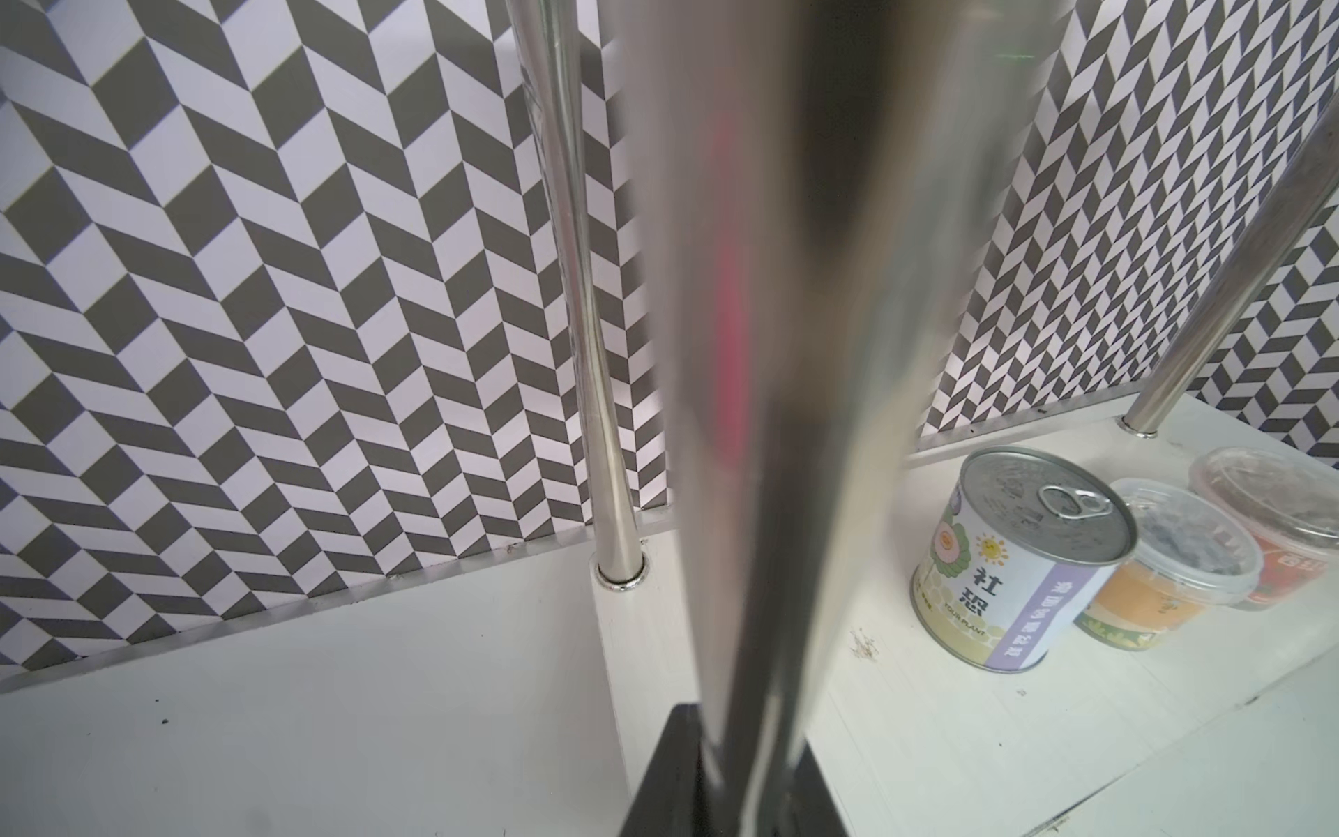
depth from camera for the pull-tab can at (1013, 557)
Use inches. 8.0 in.
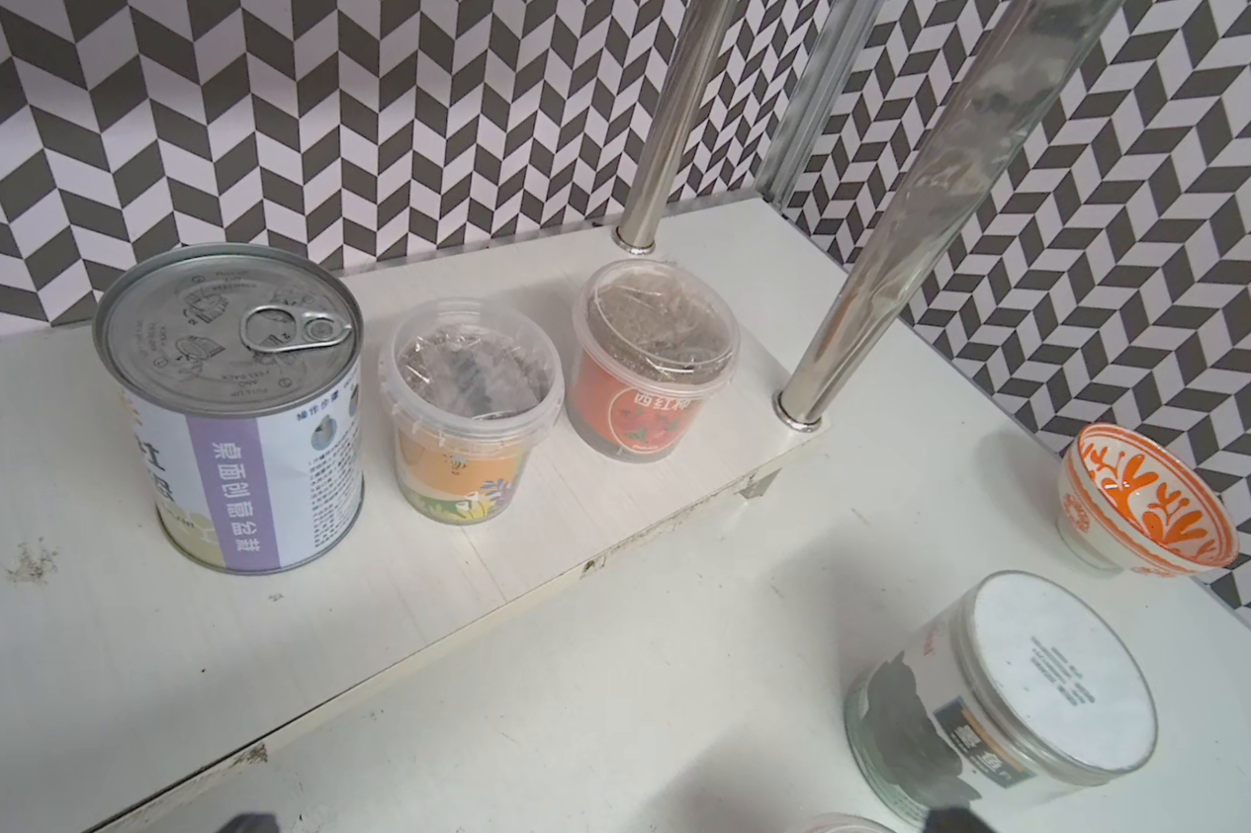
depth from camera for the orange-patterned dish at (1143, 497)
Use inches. 19.2 in.
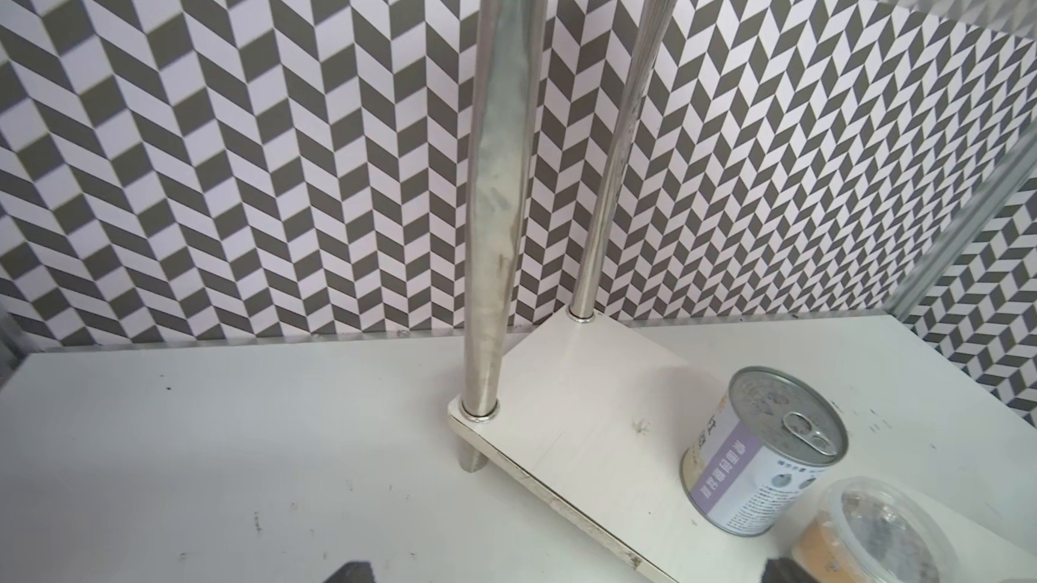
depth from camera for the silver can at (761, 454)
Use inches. 9.7 in.
